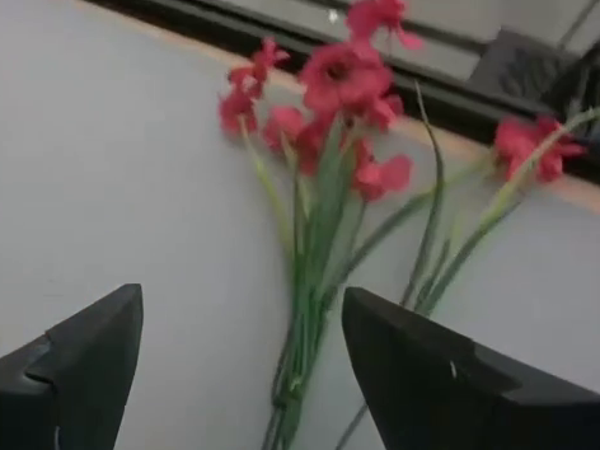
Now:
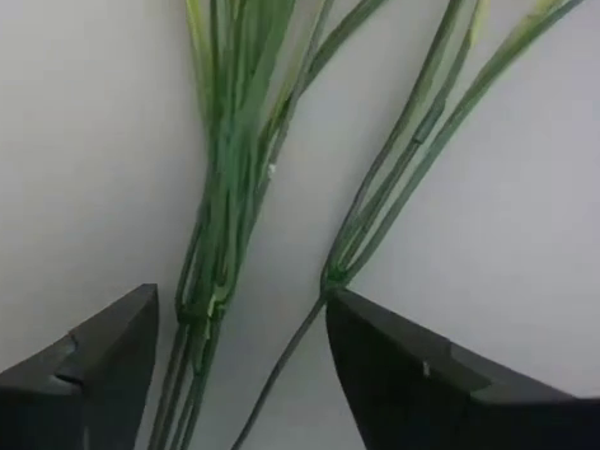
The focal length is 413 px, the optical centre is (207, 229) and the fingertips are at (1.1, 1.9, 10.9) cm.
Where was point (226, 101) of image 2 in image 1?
[303, 276]
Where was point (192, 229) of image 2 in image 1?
[280, 353]
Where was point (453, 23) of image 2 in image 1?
[433, 237]
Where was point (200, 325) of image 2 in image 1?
[287, 406]
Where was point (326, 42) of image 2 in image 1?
[354, 257]
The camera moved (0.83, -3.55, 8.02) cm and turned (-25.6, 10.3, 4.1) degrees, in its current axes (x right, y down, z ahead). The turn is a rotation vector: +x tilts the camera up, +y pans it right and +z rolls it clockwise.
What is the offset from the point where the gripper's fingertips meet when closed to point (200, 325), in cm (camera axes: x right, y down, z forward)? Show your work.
Match in image 1: (287, 406)
Lens distortion: small
Without the rotation = (287, 406) rotated by (25.6, -10.3, -4.1) degrees = (212, 207)
Shift in y = 207 − 325 = -118 px
Pixels from centre = 207 − 229 = -22 px
Depth = (focal length × move down − pixels from centre × move ahead) ÷ shift = (413 × (-3.55) − (-22) × 8.02) ÷ (-118) = (-1466.15 − (-176.44)) ÷ (-118) = -1289.71 ÷ (-118) = 10.9 cm
Right of the camera = (x − centre x) × depth ÷ focal length = (200 − 207) × 10.9 ÷ 413 = -0.2 cm
Down from the camera = (y − centre y) × depth ÷ focal length = (325 − 229) × 10.9 ÷ 413 = 2.5 cm
From the fingertips = (right, down, depth) − fingertips = (-0.2, 2.5, 10.9) − (1.1, 1.9, 10.9) = (-1.3, 0.6, 0.0) cm
Between the fingers? yes
